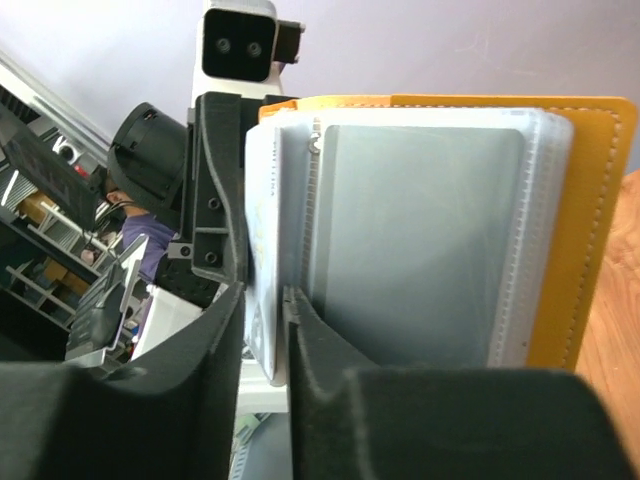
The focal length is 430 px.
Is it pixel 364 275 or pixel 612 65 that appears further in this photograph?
pixel 612 65

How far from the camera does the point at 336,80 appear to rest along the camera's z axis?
1.920 feet

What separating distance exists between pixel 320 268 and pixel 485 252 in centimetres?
4.6

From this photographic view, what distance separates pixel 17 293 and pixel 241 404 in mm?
4438

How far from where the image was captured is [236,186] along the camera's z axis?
197 millimetres

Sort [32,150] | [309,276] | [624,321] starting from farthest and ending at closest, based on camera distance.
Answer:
[32,150]
[624,321]
[309,276]

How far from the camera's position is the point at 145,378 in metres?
0.069

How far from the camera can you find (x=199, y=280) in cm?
35.4

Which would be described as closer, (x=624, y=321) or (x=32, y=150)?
(x=624, y=321)

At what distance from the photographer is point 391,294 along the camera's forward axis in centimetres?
12.6

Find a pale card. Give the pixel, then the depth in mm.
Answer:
[264, 200], 144 mm

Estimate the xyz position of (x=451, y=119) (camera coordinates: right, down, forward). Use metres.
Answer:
(0.033, -0.031, 0.113)

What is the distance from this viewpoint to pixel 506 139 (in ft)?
0.362

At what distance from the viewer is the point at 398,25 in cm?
53.4

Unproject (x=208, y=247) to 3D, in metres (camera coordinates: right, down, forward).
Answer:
(-0.060, 0.004, 0.226)

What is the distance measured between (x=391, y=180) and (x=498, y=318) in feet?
0.157

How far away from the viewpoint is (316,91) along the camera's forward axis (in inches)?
23.63

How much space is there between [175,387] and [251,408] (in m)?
0.467
